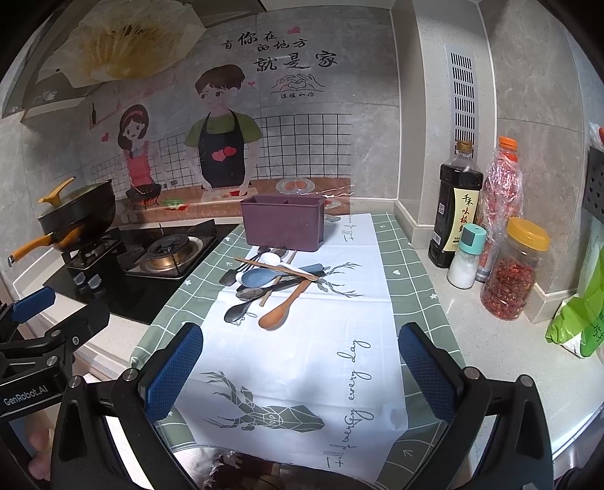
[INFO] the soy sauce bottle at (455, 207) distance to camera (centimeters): 36
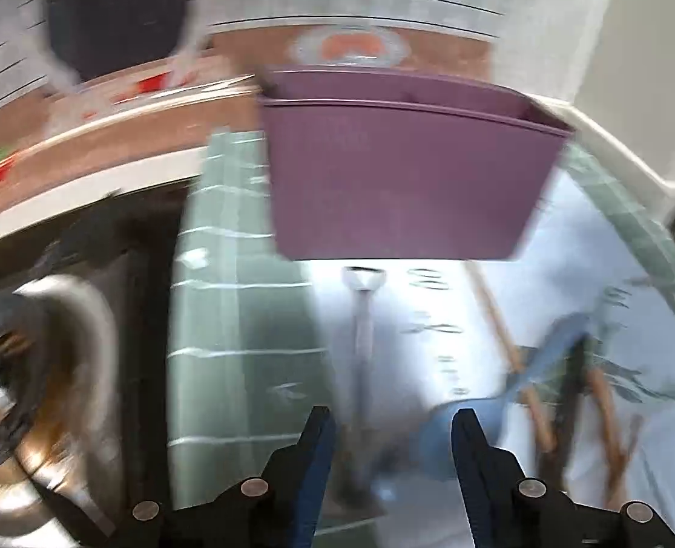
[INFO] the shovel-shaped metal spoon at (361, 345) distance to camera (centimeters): 20
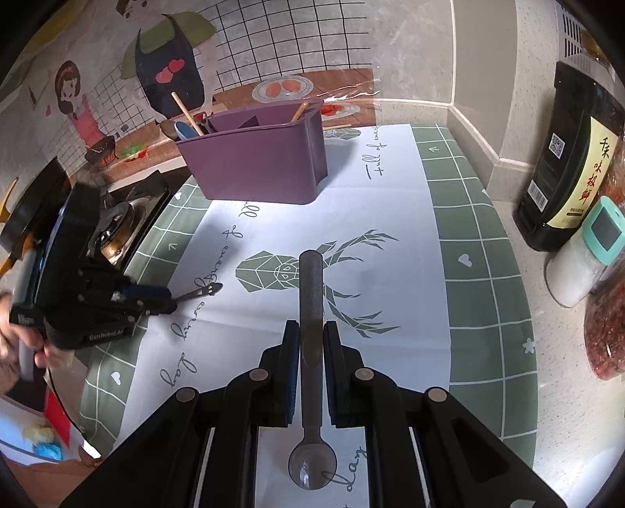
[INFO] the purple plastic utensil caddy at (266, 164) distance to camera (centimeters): 25
